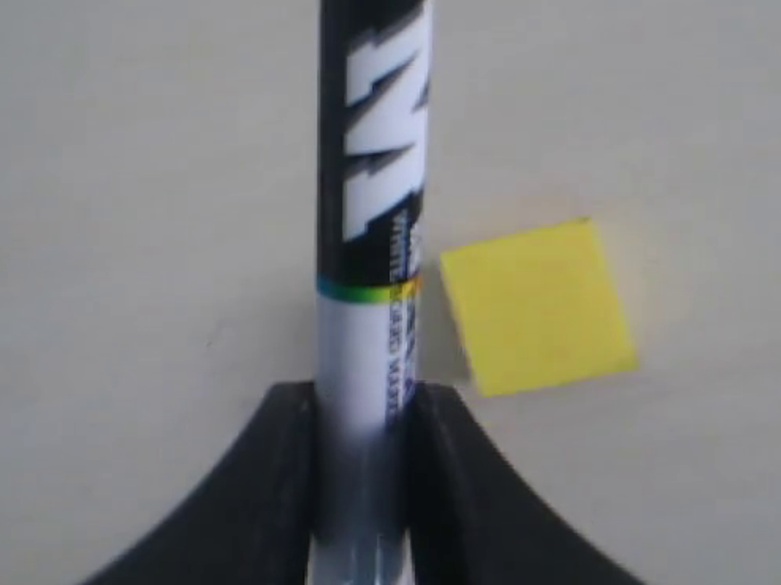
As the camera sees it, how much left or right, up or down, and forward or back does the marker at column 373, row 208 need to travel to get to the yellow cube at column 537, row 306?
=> right 0.065 metres; down 0.030 metres; forward 0.205 metres
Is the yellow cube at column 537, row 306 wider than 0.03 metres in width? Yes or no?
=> yes
